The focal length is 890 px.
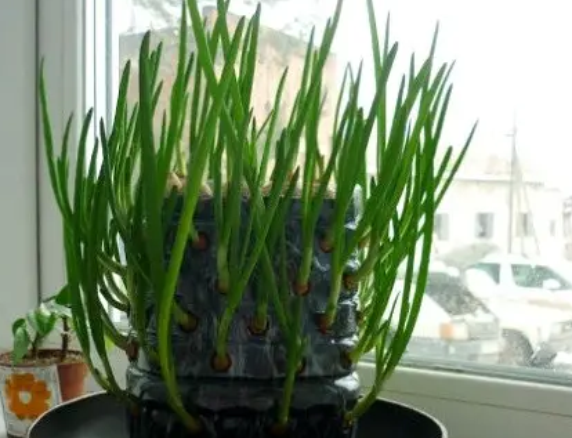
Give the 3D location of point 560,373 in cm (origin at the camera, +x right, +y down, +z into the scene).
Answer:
(22, 12, 72)

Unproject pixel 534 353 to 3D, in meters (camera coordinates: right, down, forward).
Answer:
(0.21, 0.11, 0.75)

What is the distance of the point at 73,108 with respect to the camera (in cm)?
100

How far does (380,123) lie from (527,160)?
0.26 meters

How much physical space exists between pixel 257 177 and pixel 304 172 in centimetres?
3

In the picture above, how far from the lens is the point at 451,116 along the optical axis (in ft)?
2.59

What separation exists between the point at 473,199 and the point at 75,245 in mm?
383

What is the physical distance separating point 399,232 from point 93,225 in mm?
179

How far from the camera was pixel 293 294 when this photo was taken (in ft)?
1.60

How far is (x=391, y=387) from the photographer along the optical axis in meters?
0.77

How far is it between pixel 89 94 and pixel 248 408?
614 mm

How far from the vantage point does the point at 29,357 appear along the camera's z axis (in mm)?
806

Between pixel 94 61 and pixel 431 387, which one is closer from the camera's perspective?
pixel 431 387

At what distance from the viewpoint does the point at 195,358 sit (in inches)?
19.3

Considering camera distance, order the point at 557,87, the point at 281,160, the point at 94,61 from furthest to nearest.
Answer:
the point at 94,61 → the point at 557,87 → the point at 281,160

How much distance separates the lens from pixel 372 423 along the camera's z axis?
65cm

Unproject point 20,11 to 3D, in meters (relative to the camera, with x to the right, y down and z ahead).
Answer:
(-0.31, -0.24, 1.05)

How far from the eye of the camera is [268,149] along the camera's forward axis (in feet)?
1.79

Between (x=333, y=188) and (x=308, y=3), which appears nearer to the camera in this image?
(x=333, y=188)

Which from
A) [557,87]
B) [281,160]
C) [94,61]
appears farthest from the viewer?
[94,61]

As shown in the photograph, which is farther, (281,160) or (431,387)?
(431,387)

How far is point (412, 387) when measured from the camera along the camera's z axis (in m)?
0.76

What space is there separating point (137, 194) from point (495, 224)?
1.26 feet
